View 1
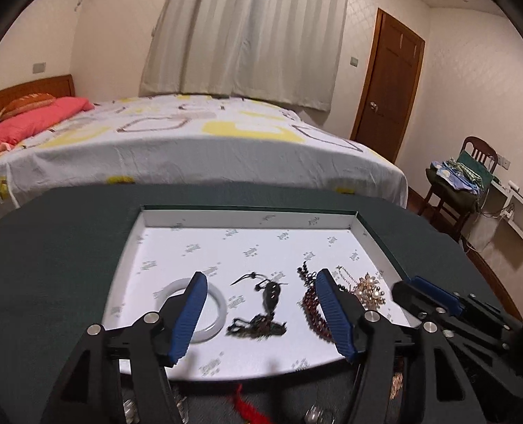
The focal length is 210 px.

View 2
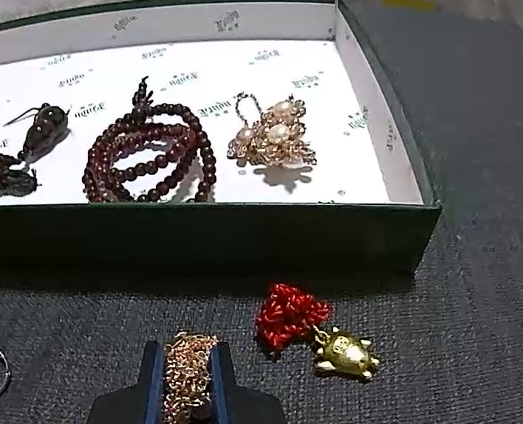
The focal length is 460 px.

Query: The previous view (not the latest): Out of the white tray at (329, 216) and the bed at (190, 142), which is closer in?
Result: Going with the white tray.
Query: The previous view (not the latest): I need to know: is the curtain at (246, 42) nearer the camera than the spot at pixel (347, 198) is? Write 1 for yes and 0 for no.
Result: 0
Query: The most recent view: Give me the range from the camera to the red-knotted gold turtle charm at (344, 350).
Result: That's 0.13 meters.
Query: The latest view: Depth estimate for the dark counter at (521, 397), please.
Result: Its depth is about 0.13 meters.
